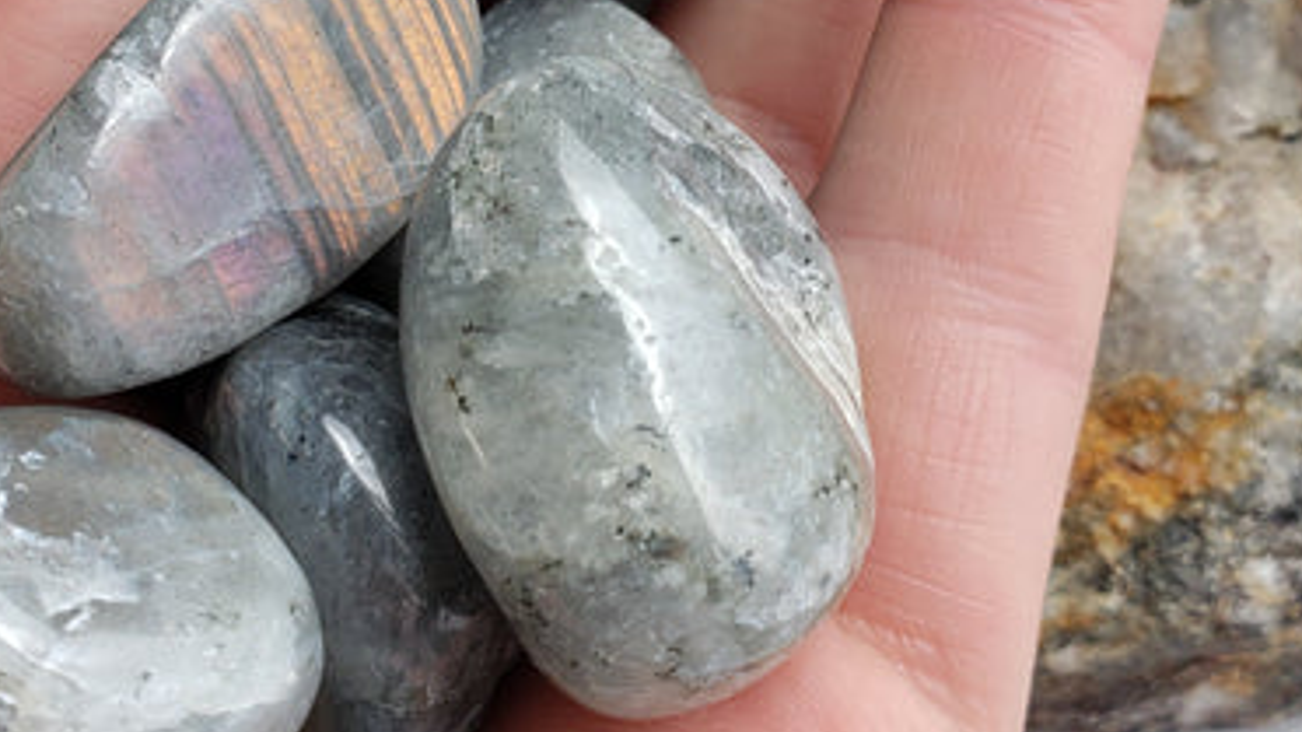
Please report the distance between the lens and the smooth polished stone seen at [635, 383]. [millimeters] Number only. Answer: 193
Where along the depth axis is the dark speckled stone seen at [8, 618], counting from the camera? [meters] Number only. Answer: 0.18
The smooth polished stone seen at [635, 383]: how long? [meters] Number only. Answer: 0.04
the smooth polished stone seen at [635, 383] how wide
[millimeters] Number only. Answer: 26
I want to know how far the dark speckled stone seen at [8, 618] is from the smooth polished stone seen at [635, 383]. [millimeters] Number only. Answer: 38
